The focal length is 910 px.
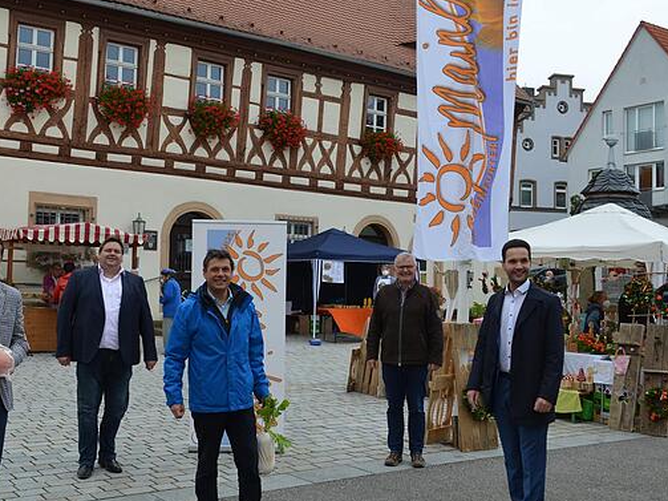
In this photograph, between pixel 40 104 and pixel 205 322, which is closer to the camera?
pixel 205 322

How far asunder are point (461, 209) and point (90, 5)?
485 inches

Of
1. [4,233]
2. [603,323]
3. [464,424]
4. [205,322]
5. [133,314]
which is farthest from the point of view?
[4,233]

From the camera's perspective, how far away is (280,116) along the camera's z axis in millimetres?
21319

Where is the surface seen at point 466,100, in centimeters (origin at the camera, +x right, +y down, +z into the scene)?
(127, -144, 877)

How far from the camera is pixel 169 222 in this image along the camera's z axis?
1975 centimetres

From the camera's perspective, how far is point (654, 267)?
15453 mm

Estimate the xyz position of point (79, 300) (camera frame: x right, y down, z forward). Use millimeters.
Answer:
(-1922, 381, 6778)

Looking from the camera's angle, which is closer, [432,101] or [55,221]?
[432,101]

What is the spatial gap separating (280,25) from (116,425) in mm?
16593

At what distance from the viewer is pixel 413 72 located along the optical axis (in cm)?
2397

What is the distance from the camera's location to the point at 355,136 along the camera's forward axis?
2327 centimetres

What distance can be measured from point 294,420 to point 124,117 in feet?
36.3

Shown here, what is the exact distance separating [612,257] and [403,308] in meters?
4.99

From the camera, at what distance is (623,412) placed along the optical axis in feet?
31.6

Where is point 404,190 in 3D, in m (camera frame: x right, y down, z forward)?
(1.88, -1.60, 24.45)

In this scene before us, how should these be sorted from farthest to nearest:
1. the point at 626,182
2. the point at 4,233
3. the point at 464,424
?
the point at 626,182 > the point at 4,233 > the point at 464,424

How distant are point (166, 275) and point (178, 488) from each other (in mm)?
10797

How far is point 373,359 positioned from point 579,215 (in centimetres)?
610

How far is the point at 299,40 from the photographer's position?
2180 centimetres

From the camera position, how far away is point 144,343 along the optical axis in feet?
22.9

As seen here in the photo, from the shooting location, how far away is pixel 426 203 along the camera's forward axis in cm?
860

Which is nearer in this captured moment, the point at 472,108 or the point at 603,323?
the point at 472,108
